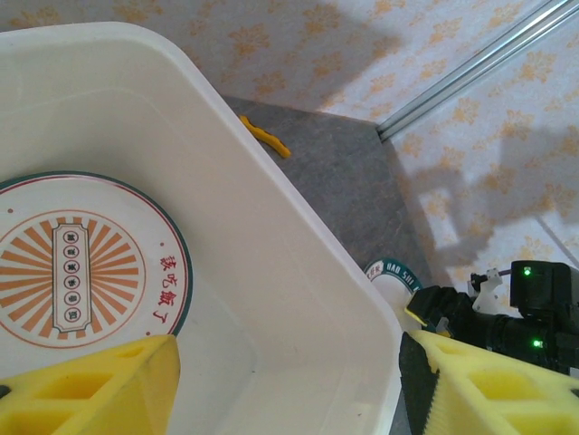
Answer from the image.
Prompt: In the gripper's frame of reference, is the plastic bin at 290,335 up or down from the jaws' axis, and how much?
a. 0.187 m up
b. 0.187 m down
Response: b

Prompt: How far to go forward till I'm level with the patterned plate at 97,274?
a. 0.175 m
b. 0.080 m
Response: a

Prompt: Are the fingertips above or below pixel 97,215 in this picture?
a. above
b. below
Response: b

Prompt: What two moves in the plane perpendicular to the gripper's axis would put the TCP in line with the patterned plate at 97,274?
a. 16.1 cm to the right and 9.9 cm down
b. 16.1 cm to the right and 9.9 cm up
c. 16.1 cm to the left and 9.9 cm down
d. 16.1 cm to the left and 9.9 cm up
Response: c

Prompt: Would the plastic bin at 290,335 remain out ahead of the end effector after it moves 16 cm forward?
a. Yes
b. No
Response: a

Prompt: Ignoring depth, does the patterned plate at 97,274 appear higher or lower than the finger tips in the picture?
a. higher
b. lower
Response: a

